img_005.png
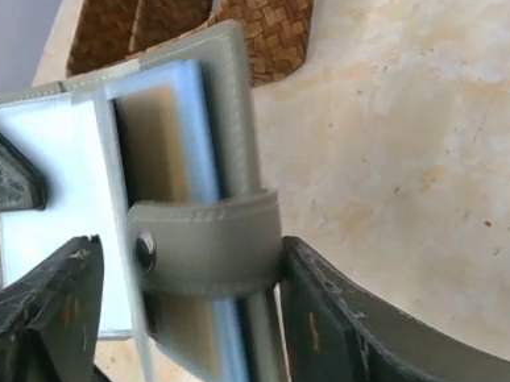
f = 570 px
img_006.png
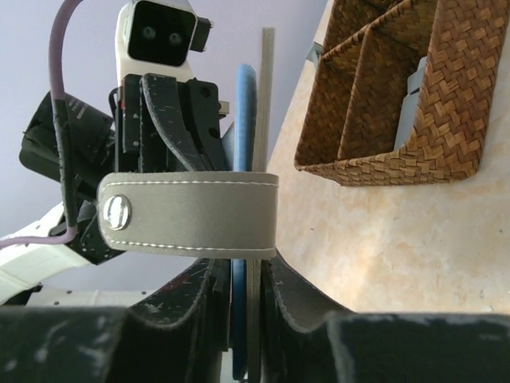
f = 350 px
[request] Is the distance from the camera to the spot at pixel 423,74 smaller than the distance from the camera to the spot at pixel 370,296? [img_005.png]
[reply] No
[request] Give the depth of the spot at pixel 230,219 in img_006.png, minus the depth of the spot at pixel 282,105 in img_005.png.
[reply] -30.0 cm
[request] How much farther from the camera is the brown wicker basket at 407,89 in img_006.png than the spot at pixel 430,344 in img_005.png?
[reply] 29.6 cm
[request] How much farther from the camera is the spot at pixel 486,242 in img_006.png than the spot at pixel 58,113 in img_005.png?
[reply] 6.6 cm
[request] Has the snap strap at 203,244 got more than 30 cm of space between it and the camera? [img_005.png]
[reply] No
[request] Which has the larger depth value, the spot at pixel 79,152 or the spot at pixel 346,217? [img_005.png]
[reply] The spot at pixel 346,217
